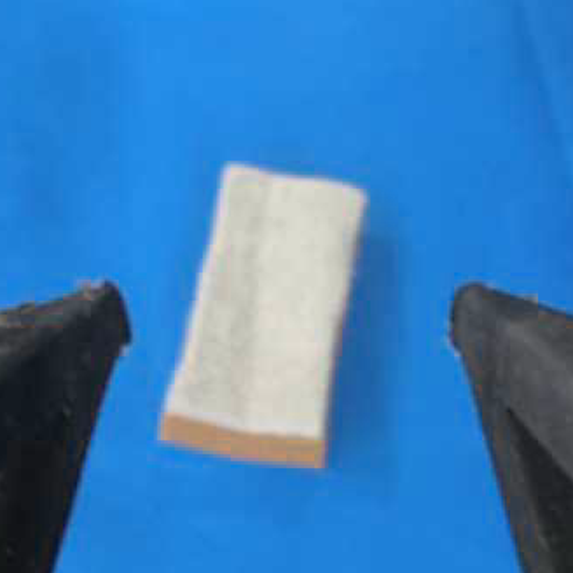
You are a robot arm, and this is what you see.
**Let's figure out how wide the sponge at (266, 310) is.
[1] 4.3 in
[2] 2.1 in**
2

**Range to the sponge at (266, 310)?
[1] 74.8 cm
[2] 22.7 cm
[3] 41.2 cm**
3

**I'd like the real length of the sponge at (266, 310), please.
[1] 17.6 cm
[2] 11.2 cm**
2

